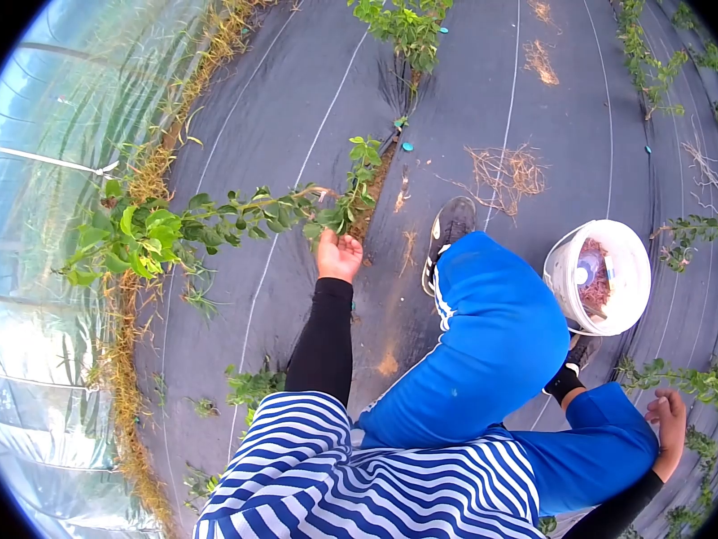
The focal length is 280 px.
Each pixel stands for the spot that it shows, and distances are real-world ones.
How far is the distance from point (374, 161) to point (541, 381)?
0.41 meters

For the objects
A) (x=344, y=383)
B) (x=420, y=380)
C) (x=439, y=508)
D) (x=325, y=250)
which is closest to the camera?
(x=439, y=508)

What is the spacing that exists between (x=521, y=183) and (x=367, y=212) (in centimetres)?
44.3

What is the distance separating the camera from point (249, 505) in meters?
0.13

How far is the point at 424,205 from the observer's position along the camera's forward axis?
692 millimetres

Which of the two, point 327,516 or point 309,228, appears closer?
point 327,516

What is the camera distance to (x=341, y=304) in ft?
1.47

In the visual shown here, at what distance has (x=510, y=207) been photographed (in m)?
0.65

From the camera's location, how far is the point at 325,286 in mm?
461

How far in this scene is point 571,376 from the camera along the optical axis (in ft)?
1.63

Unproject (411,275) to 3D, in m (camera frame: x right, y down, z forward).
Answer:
(0.135, 0.016, 0.703)

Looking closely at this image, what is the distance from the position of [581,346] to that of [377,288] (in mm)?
590

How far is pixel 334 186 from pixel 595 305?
0.77 m

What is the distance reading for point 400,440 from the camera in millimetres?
331

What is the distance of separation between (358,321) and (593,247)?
2.191ft

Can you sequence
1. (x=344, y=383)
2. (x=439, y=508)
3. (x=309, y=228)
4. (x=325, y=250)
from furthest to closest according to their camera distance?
(x=309, y=228), (x=325, y=250), (x=344, y=383), (x=439, y=508)

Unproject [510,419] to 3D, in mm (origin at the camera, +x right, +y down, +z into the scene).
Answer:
(425, 423, 608)

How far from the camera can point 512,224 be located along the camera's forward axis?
2.139 ft

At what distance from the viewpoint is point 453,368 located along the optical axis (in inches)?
10.33

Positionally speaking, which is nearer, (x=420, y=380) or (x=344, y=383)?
(x=420, y=380)

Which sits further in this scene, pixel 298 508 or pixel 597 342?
pixel 597 342

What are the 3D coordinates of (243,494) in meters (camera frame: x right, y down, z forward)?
(-0.090, 0.170, 0.143)

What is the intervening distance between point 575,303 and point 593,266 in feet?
0.30
